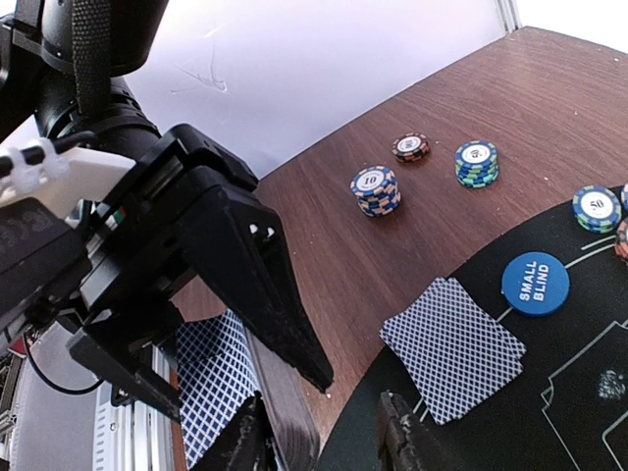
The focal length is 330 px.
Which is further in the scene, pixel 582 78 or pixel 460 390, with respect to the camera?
pixel 582 78

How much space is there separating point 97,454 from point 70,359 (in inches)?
9.13

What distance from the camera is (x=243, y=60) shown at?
1.388 ft

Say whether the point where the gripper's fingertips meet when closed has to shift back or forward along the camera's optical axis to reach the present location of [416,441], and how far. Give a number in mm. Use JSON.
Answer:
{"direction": "back", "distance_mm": 28}

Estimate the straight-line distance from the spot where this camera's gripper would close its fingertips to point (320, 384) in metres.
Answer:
0.026

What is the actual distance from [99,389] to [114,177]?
1.311 ft

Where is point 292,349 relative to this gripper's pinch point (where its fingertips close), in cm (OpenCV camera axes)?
(-1.0, -1.5, 1.6)

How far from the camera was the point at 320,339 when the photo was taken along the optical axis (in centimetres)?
25.4

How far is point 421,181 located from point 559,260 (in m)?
0.157

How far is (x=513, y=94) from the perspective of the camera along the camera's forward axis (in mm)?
328

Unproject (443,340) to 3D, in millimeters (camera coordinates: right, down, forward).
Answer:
(82, 71, 202)

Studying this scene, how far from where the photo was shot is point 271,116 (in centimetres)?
48.5

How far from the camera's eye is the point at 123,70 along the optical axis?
112mm

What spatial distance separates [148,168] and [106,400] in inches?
15.11

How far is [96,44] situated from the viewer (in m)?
0.091

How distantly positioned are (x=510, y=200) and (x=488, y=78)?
0.226 metres

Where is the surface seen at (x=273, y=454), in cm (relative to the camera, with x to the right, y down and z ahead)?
(-1.3, 6.3, 7.9)

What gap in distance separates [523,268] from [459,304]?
0.053 meters

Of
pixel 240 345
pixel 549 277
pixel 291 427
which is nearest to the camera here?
pixel 291 427

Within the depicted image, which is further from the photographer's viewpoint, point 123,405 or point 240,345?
point 123,405

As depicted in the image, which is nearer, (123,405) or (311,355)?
(311,355)

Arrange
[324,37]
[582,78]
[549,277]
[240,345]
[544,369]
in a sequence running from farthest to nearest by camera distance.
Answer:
[324,37], [582,78], [549,277], [544,369], [240,345]

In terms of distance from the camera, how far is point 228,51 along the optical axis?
0.409 metres

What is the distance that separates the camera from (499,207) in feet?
0.812

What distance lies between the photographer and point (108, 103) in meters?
0.119

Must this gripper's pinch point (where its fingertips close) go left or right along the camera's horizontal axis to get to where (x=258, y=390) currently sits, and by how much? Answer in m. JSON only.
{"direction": "left", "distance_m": 0.020}

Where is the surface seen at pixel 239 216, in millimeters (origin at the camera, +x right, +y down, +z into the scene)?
(-25, -5, 104)
